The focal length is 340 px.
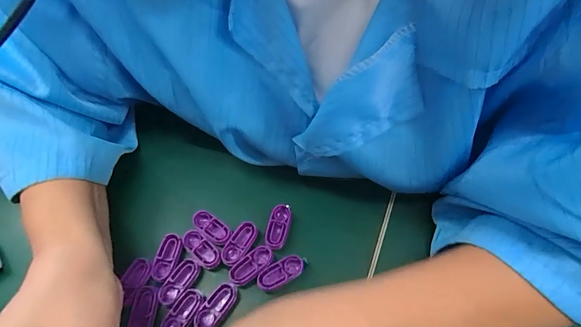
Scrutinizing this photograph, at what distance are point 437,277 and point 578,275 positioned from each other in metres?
0.066

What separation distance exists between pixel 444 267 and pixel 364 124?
0.091m

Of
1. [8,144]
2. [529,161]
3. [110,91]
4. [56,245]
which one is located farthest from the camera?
[110,91]

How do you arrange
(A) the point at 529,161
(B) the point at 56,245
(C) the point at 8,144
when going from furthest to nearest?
1. (C) the point at 8,144
2. (B) the point at 56,245
3. (A) the point at 529,161

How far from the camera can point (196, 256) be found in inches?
9.60

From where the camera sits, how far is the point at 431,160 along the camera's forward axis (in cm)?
21.7

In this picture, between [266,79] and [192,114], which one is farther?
[192,114]

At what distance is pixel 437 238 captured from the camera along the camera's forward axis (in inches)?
9.34

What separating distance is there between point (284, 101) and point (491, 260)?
153mm

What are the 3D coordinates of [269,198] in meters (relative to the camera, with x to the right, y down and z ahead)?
(-0.018, 0.030, 0.285)

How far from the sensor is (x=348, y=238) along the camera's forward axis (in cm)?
25.2

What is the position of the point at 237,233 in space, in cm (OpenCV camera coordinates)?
(-4.0, 5.2, 25.4)

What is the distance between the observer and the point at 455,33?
0.164 metres

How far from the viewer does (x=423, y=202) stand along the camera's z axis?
10.34 inches

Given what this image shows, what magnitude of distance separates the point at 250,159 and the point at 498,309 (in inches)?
7.31

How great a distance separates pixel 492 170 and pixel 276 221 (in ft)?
0.481

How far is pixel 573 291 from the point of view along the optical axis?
17.1 cm

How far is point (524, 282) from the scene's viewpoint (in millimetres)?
174

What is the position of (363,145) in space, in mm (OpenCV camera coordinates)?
(45, -11, 210)

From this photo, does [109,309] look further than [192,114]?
No

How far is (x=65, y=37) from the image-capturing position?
0.763ft

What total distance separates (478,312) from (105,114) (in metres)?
0.295

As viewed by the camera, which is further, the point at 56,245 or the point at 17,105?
the point at 17,105
